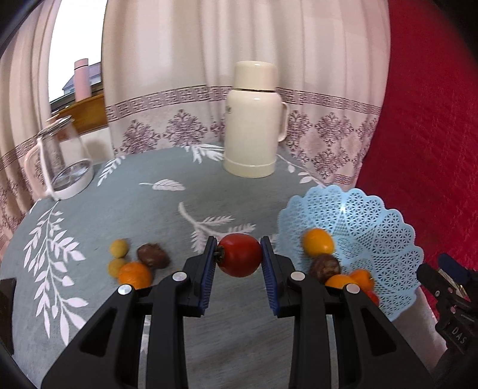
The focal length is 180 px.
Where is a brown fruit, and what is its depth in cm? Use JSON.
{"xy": [325, 267], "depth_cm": 17.6}
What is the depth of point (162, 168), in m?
0.415
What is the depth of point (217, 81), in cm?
50.0
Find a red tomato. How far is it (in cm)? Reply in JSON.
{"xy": [239, 258], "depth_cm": 10.4}
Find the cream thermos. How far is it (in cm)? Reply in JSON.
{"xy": [254, 119], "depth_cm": 33.3}
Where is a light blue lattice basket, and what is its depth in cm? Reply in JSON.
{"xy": [373, 215], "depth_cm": 23.6}
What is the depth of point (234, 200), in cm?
32.4
